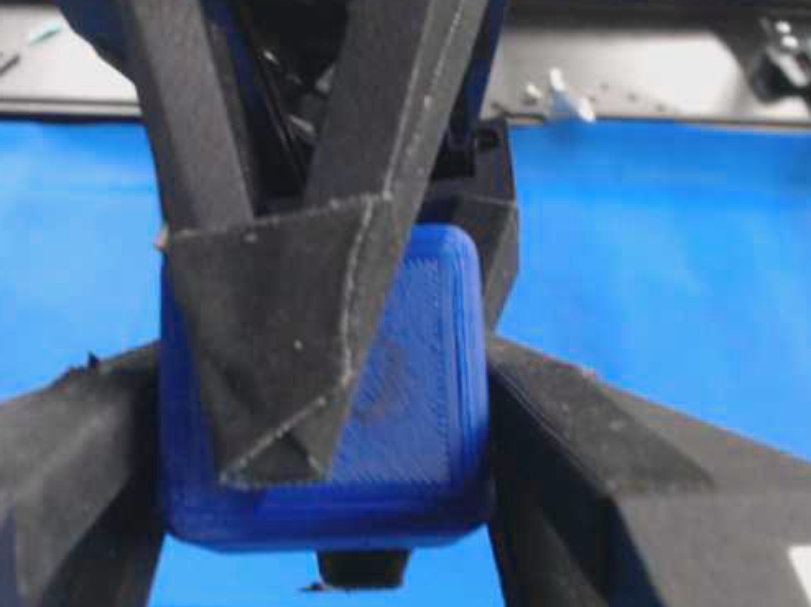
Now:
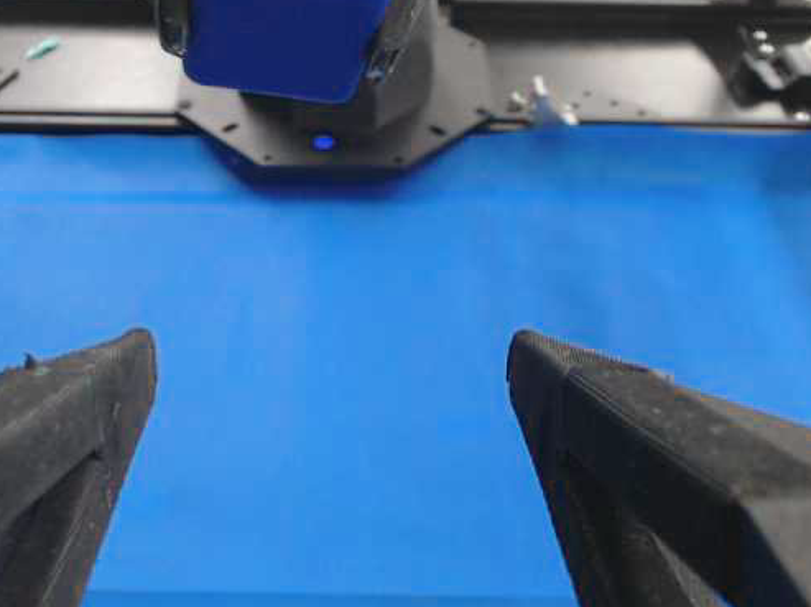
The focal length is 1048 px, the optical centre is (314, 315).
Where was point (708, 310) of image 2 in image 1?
[725, 317]
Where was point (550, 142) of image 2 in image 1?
[565, 137]
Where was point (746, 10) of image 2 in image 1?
[769, 2]
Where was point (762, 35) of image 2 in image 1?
[785, 27]
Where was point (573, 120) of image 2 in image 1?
[589, 116]
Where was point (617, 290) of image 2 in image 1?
[632, 295]
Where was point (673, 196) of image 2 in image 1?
[691, 197]
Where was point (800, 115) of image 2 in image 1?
out of view
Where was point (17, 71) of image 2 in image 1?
[17, 56]
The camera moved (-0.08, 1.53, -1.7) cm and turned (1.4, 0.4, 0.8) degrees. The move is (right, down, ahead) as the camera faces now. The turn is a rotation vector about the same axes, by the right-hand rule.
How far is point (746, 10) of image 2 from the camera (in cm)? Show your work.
In image 1: (769, 2)
Lens distortion: small
Without the rotation = (769, 2) rotated by (-1.4, -0.4, -0.8) degrees = (753, 24)
Disparity in y = 24 - 10 = 14 px
Pixels from centre = 24 - 315 = -291 px
Depth = (focal length × move down - pixels from centre × move ahead) / disparity = (1048 × 1.53 - (-291) × (-1.7)) / 14 = (1603.44 - 494.7) / 14 = 1108.74 / 14 = 79.2 cm
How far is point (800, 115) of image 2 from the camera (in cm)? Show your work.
In image 1: out of view, so can't triangulate
Estimated depth ≈ 70.7 cm
